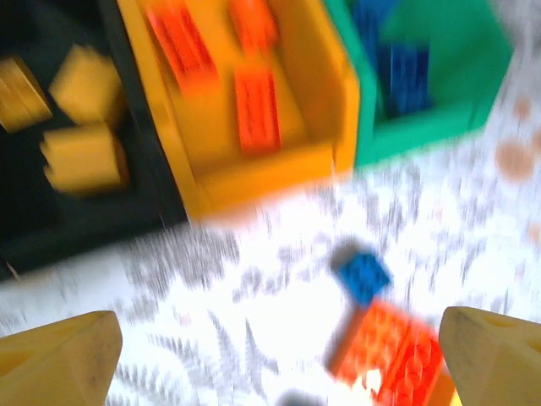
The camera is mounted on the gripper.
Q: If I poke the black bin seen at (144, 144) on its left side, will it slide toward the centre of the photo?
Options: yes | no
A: yes
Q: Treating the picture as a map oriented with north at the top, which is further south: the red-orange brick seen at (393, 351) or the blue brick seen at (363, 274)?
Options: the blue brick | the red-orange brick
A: the red-orange brick
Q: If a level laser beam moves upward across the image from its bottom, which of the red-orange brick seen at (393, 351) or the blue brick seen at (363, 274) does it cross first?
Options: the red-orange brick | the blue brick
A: the red-orange brick
